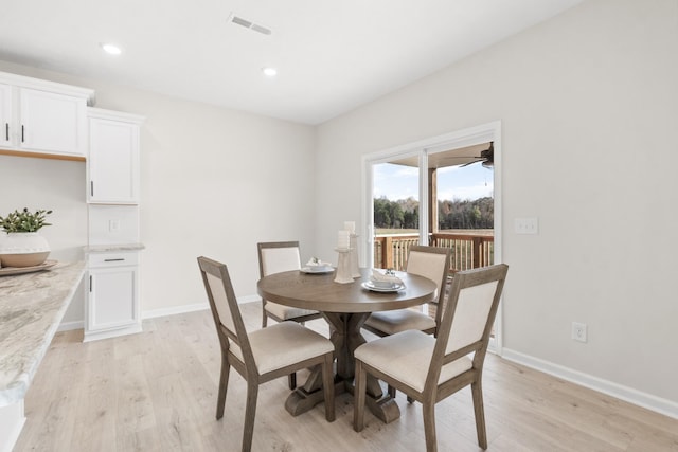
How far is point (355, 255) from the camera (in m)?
2.191
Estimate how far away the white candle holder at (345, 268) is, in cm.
206.6
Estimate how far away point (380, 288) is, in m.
1.800
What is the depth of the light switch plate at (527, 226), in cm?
252.3
